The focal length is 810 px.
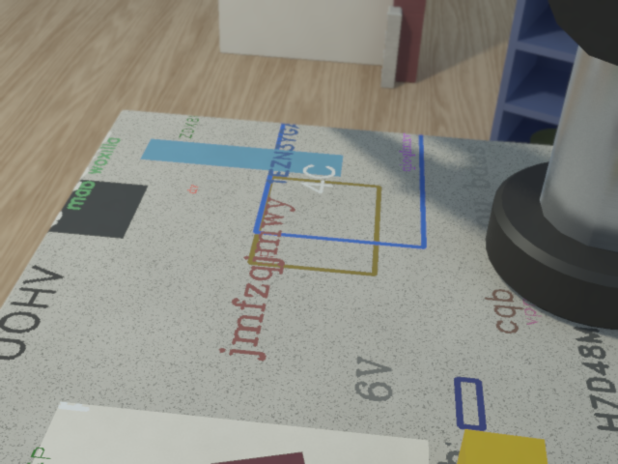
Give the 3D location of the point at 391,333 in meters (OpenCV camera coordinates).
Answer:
(0.043, 0.052, 0.416)

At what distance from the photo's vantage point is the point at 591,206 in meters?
0.41

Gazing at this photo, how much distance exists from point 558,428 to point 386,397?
0.08m

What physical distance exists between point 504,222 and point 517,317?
0.05 m

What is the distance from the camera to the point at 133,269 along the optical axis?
0.45 m

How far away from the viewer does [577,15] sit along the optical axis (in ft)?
1.18

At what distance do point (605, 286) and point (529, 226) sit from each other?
0.174 feet

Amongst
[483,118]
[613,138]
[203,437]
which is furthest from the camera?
[483,118]

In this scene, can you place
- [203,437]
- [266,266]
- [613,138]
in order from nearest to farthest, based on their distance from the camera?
[203,437], [613,138], [266,266]

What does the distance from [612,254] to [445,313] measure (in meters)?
0.09

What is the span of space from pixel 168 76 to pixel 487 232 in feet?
5.64

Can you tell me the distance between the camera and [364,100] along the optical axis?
2019mm

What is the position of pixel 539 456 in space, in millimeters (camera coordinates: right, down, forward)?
(90, 88, 317)

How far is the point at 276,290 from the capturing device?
44.0cm

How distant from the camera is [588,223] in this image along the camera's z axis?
419 millimetres

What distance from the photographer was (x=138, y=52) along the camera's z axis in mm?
2191

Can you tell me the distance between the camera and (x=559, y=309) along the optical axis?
42.4 cm

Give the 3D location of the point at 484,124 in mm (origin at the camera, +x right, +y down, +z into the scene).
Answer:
(421, -259, 1942)

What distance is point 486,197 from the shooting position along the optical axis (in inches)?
20.56

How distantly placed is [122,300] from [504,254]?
0.21 metres

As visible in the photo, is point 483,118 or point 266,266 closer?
point 266,266

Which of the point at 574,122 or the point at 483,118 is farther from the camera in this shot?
the point at 483,118
